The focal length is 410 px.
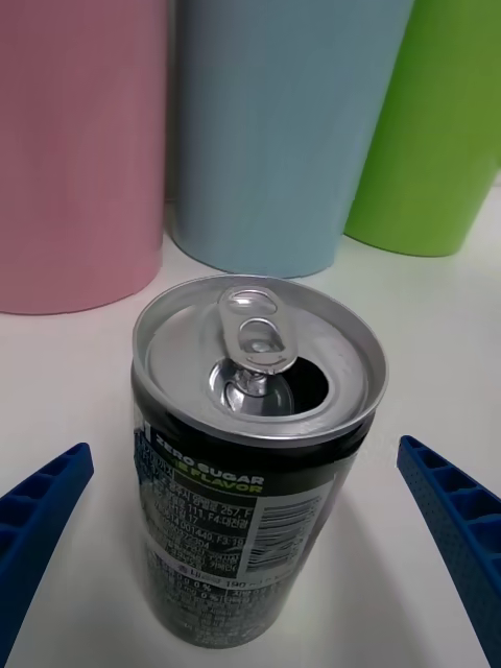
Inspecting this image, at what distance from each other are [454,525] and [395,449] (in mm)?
102

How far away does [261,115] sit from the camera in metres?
0.250

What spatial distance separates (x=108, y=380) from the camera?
215 millimetres

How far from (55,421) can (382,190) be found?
1.064ft

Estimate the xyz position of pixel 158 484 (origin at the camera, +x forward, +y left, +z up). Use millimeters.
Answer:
(84, 19, -31)

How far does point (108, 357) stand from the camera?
9.01 inches

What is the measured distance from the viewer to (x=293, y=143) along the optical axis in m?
0.261

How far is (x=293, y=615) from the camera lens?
0.136 metres

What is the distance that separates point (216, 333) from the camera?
0.089 meters

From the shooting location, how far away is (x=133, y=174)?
23.5 centimetres

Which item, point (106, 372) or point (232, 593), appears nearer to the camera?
point (232, 593)

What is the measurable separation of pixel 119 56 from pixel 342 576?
0.246 metres

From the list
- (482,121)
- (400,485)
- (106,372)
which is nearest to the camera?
(400,485)

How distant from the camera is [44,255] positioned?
0.745 ft

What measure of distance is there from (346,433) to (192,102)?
261 millimetres

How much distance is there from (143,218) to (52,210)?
0.057m

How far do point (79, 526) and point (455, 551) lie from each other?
0.127 meters

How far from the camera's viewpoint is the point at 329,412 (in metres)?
0.075

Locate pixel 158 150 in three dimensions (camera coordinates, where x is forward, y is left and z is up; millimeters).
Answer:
(250, 56, 114)

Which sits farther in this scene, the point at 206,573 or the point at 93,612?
the point at 93,612

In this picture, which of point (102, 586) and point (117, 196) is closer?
point (102, 586)

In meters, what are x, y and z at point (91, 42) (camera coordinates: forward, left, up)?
(0.182, 0.071, 0.132)

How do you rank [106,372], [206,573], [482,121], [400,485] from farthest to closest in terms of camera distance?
[482,121] → [106,372] → [400,485] → [206,573]
